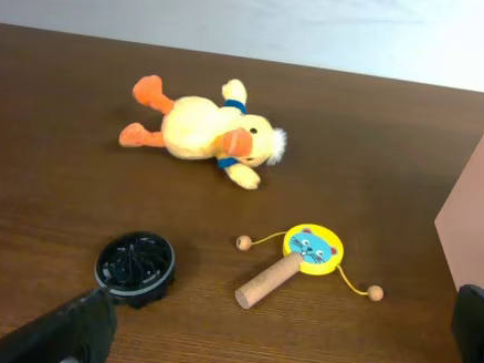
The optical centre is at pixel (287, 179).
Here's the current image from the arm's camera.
**Question:** What is the position of the yellow plush duck relative to the gripper's fingertip point, as x, y, z in meters with camera axes x forward, y right, z down?
**Answer:** [0.242, -0.072, -0.077]

**Question:** Give three numbers, x, y, z, in meters: the position of the wooden handle relative to the camera, with axes x forward, y right, z down.
**Answer:** [0.251, -0.017, 0.074]

